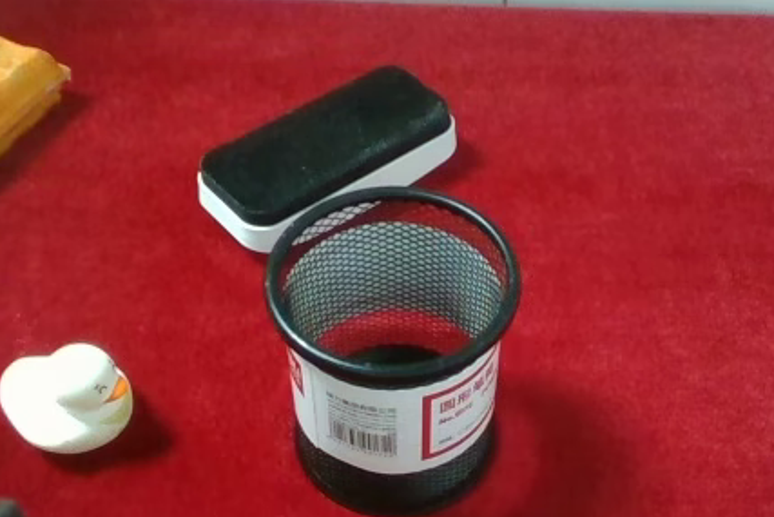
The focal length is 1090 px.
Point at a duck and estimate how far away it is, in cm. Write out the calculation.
Location: (66, 398)
Edge pixels: (8, 417), (129, 384)
Size in pixels = √((129 - 8)² + (417 - 384)²) = 125 px
Real size ≈ 4.9 cm
Distance = focal length × real size / size in pixels = 1090 × 4.9 / 125 = 42.7 cm
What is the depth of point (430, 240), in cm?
42.2
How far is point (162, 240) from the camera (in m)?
0.527
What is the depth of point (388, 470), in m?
0.404
